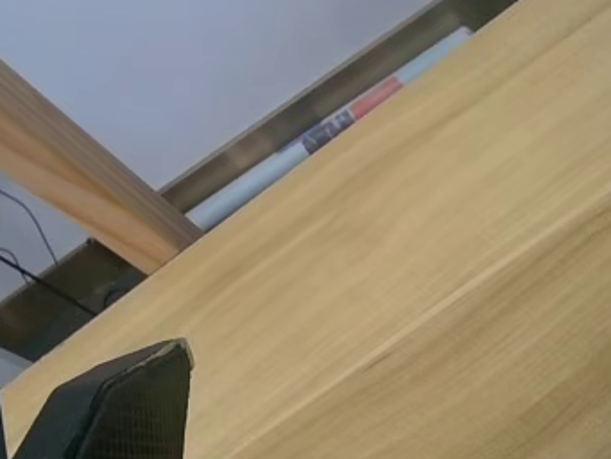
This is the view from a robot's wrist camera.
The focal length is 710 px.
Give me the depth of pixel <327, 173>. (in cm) 35.3 cm
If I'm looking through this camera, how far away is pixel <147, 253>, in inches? 14.4 in
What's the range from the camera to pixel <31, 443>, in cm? 7.5 cm
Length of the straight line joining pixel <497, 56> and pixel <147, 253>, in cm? 19.7 cm
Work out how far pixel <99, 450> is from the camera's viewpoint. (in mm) 74 mm
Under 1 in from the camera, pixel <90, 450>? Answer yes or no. no
